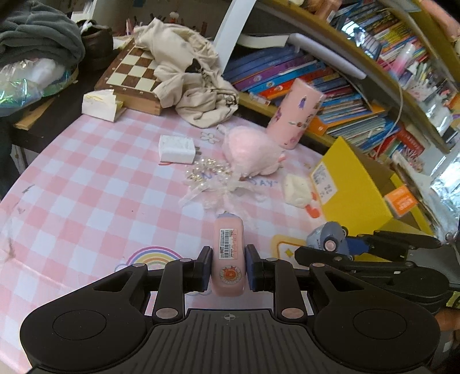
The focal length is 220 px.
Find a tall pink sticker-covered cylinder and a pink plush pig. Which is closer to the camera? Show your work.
Tall pink sticker-covered cylinder: at (301, 104), depth: about 42.5 cm
Pink plush pig: at (251, 153), depth: about 31.6 cm
Depths: 31.6 < 42.5
Closer to the camera: pink plush pig
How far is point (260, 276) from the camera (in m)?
0.101
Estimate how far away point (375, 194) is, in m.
0.278
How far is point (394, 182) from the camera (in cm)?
44.8
